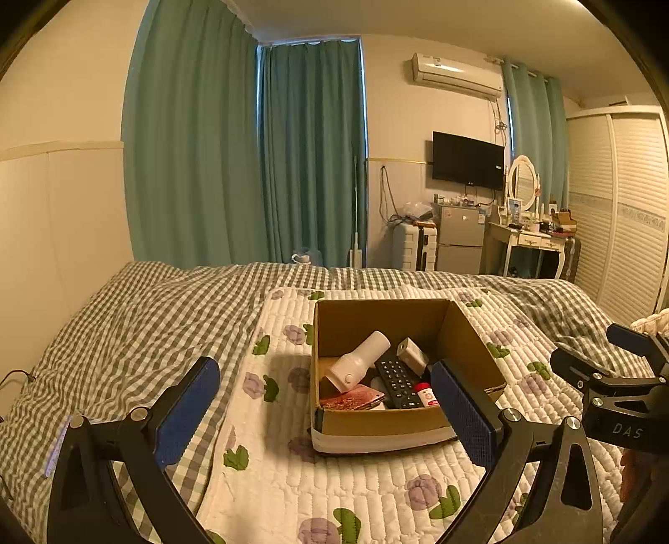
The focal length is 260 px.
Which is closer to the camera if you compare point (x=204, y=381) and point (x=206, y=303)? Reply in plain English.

Of point (x=204, y=381) and point (x=206, y=303), the camera is closer to point (x=204, y=381).

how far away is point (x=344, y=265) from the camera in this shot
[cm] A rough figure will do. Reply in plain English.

Relative to the camera, point (x=344, y=265) sits at a depth of 235cm.

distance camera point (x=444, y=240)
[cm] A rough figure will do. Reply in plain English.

The distance between the lens and point (x=444, y=240) is 174cm.

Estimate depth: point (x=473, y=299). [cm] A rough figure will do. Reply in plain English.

From the lens, point (x=473, y=299) is about 51cm away.

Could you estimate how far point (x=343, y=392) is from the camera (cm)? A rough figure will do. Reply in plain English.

From the lens, point (x=343, y=392) is about 31cm away.

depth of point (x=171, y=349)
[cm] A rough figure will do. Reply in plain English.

The range from the camera to point (x=171, y=349) is 32cm.

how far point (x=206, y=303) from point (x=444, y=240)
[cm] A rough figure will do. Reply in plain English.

The 3D distance between point (x=206, y=303) and point (x=444, y=240) comes to 173cm.

